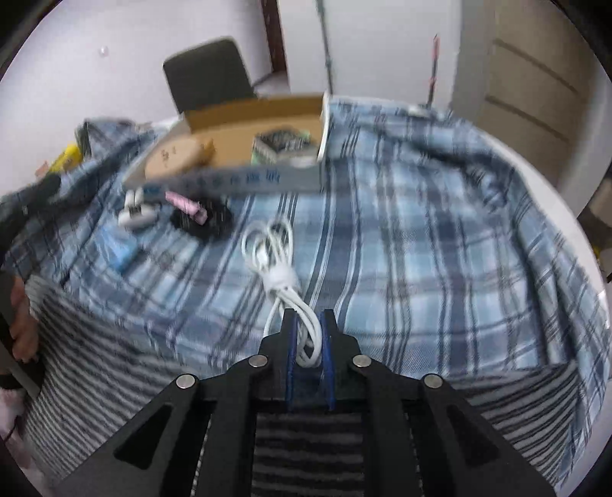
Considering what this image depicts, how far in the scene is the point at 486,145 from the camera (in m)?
0.18

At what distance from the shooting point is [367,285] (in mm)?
158

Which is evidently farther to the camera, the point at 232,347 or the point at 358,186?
the point at 358,186

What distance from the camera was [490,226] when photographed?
156 mm

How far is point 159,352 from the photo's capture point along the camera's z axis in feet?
0.47

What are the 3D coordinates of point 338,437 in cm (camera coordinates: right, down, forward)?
(2.0, 10.7, 10.6)

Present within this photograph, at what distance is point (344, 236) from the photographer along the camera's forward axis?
0.605 ft

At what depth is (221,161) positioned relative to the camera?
26.9 centimetres

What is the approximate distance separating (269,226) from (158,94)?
2231 mm

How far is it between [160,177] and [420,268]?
256 millimetres

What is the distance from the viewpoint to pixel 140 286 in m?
0.17

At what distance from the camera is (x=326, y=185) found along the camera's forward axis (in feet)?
0.73

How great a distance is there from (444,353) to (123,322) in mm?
249

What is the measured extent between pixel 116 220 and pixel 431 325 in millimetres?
317

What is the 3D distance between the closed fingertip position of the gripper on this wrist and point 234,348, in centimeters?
5.3

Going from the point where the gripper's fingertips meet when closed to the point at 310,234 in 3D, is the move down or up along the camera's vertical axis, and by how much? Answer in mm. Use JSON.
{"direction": "up", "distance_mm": 53}

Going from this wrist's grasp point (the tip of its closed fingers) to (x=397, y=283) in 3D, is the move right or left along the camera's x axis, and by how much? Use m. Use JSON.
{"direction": "right", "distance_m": 0.065}

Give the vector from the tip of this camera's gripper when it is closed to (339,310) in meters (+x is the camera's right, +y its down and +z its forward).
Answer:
(0.022, 0.000, 0.021)

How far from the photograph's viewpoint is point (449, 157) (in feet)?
0.70

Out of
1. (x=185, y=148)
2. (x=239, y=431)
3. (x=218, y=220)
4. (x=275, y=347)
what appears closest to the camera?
(x=239, y=431)

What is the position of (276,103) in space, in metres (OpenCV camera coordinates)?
(-0.041, -0.224, 0.294)

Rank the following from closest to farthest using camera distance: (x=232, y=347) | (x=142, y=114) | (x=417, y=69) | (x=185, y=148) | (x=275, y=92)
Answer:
1. (x=232, y=347)
2. (x=185, y=148)
3. (x=417, y=69)
4. (x=142, y=114)
5. (x=275, y=92)

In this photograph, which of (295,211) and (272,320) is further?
(295,211)

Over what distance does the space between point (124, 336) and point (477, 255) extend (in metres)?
0.30

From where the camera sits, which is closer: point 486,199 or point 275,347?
point 275,347

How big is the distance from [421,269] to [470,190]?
0.418ft

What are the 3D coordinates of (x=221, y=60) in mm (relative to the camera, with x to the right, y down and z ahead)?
(-361, -847, 714)
